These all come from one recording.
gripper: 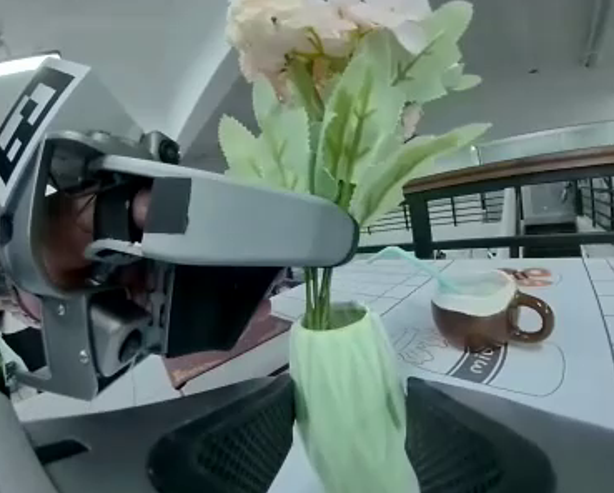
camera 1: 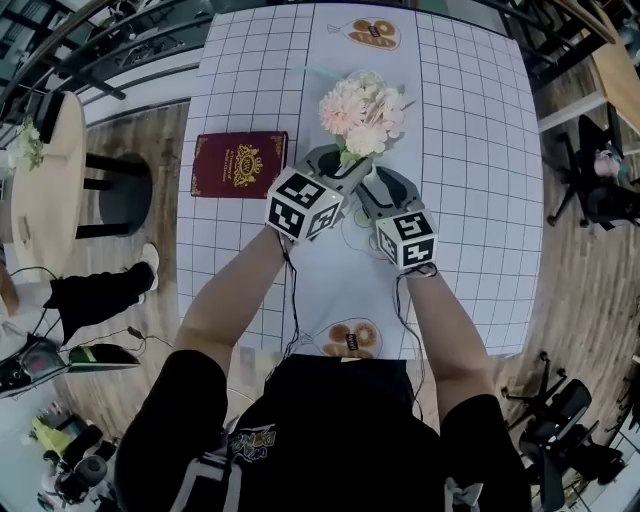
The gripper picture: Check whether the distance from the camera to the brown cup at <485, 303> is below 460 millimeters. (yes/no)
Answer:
Yes
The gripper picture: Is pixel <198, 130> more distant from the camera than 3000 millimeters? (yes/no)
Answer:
No
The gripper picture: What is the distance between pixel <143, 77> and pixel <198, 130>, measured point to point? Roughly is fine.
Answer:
1323 millimeters
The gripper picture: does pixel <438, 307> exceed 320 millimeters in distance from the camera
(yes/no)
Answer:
No
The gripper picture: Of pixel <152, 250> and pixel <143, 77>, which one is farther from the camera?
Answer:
Pixel <143, 77>
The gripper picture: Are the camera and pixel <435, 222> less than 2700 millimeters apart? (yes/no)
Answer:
No
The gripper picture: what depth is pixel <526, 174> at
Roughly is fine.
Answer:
502 millimeters
